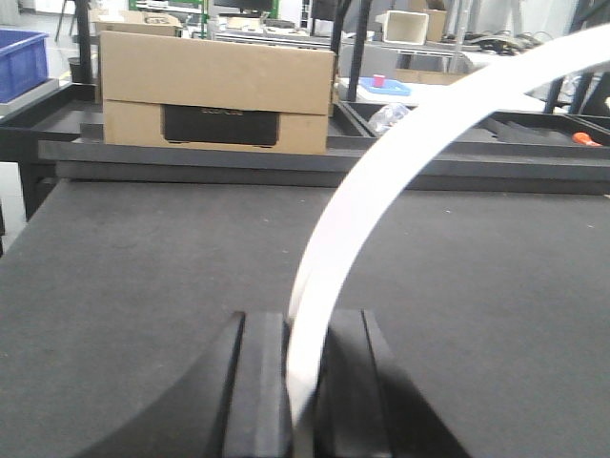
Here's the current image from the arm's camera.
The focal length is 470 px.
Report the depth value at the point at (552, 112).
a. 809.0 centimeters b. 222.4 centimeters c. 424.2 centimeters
b
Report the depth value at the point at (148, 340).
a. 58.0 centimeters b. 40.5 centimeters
a
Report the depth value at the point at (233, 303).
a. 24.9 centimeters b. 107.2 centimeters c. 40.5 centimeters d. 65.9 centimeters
d
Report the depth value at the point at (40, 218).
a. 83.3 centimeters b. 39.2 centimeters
a
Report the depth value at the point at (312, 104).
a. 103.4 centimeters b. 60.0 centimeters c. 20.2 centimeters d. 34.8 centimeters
a
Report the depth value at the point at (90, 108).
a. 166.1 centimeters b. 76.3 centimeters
a
